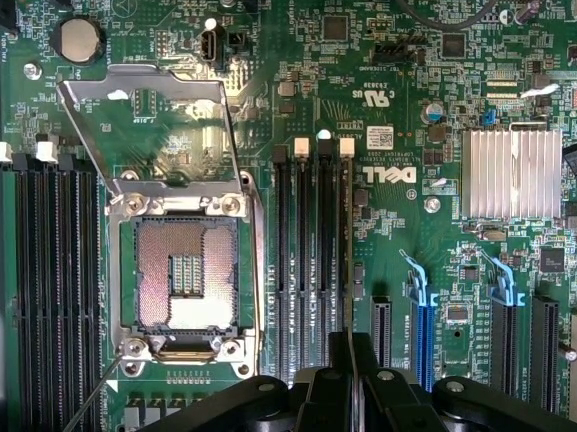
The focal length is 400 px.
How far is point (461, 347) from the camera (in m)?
0.20
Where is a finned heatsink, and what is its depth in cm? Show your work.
Pixel: (512, 175)
Edges: (462, 171), (560, 171)
Apparent size = 560 - 462 = 98 px
True size ≈ 4.5 cm
Depth = focal length × true size / apparent size = 400 × 4.5 / 98 = 18.4 cm
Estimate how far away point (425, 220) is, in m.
0.20
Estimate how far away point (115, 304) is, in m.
0.20
